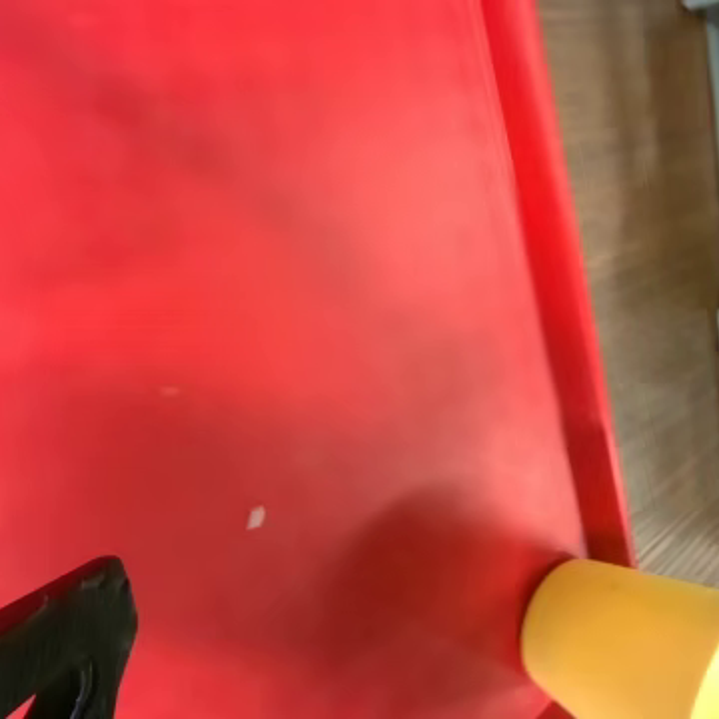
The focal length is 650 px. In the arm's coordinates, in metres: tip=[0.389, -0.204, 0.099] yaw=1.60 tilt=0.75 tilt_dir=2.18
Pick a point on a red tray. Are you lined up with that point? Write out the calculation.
Red tray: pixel (200, 308)
Going straight down, the gripper lands at: (206, 456)
Offset right in the image: about -0.001 m
Offset up in the image: about 0.042 m
Image right, in the arm's axes = (cos(yaw), sin(yaw)) = (cos(1.60), sin(1.60)) = (-0.029, 1.000)
Image up, in the arm's axes = (-sin(yaw), cos(yaw)) = (-1.000, -0.029)
Move = offset right * image right + offset up * image up = -0.001 * (-0.029, 1.000) + 0.042 * (-1.000, -0.029) = (-0.042, -0.002) m
Target = tip + move = (0.389, -0.204) + (-0.042, -0.002) = (0.347, -0.206) m
Length of the move = sqrt((-0.042)^2 + (-0.002)^2) = 0.042 m
Lined up (within 0.02 m)? 0.042 >= 0.02, so no
